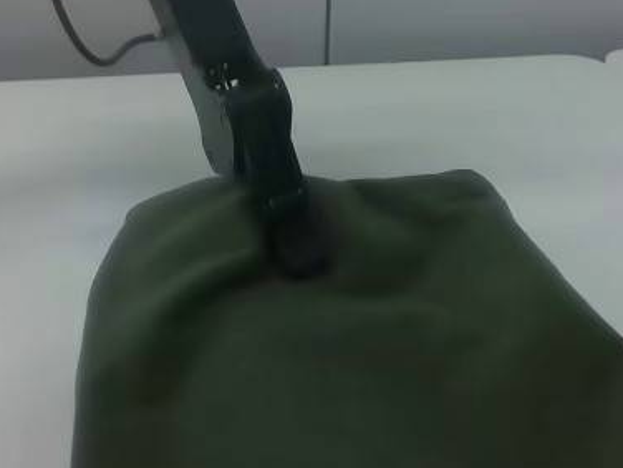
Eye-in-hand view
Input: Please tell me the depth of the cloth @ (362, 432) as seen from the camera. Give it in millimetres. No need to be exact.
Output: about 363 mm
Input: Work out how far pixel (473, 126) is from the cloth @ (362, 432). Give it in millimetres. No need to be exact.
Output: about 348 mm
Input: So how far away from us is pixel (443, 455) in this picture? Give it in millimetres. No need to be exact.
Output: about 351 mm
Input: 1600 mm — is pixel (473, 126) closer than that to the camera? (Y/N)
Output: Y
Input: please estimate depth for pixel (383, 297)
Give it in millimetres. No need to be exact.
Output: about 450 mm
Input: For this image, determine the depth of pixel (257, 301). Give it in millimetres. No need to be exact.
Output: about 443 mm
Input: Tell which is farther away: pixel (325, 7) or pixel (428, 405).
Output: pixel (325, 7)
